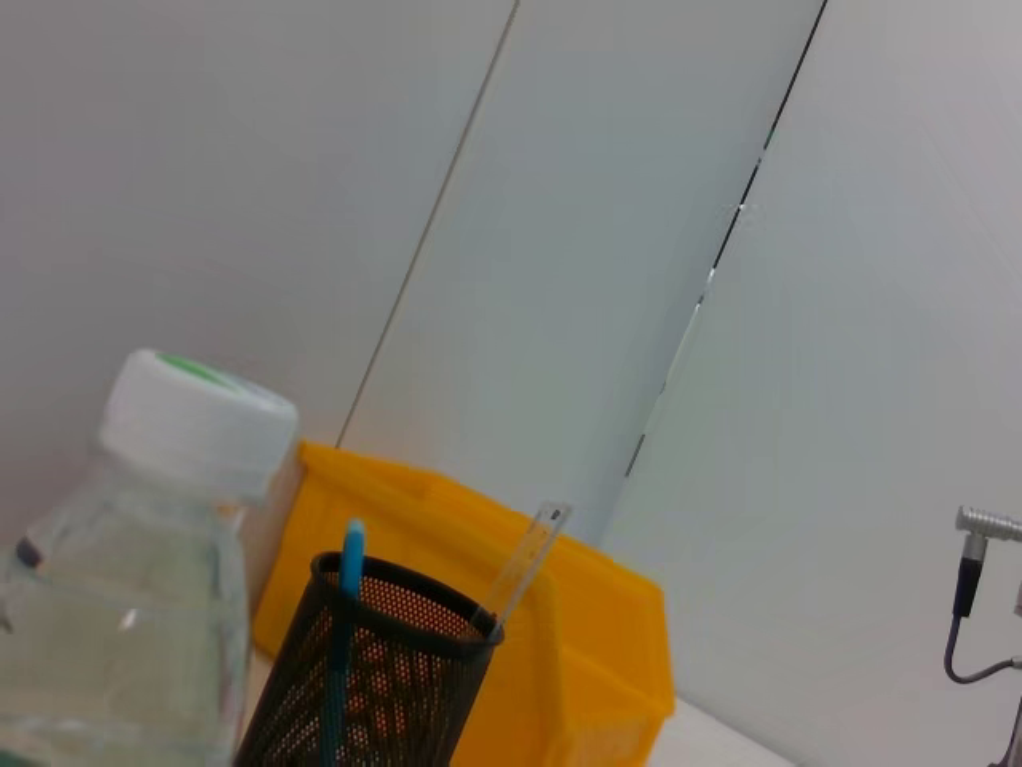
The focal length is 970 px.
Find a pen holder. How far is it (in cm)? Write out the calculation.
Pixel: (385, 678)
Edge pixels: (285, 639), (469, 711)
Apparent span = √((469 - 285)² + (711 - 639)²) = 198 px
Physical span ≈ 7.5 cm
Distance from the camera = focal length × physical span / apparent span = 970 × 7.5 / 198 = 36.7 cm
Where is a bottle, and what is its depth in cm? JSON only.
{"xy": [136, 608], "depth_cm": 16.3}
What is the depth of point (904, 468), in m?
0.808
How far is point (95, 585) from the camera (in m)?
0.161
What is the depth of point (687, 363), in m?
0.919
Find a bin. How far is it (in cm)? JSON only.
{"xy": [598, 671], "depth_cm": 56.6}
